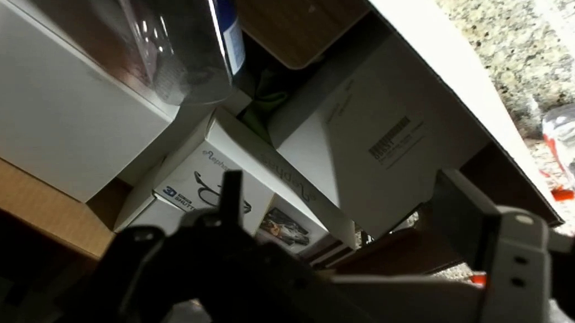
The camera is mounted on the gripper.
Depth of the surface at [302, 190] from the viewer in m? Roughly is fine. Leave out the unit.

0.36

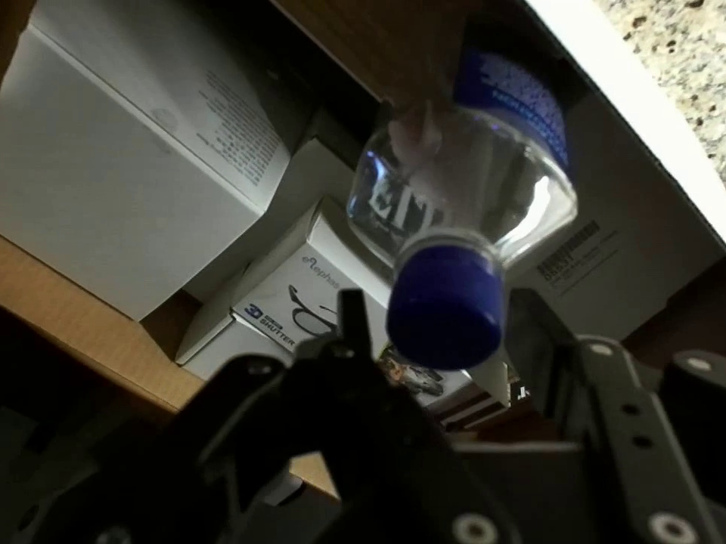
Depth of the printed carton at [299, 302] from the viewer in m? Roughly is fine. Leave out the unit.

0.33

